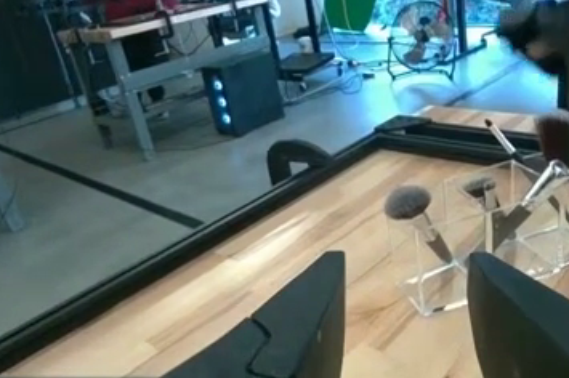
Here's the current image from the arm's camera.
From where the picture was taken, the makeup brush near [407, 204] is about 0.38 m away.
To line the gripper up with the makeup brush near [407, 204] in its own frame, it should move 0.02 m to the right and 0.08 m down.
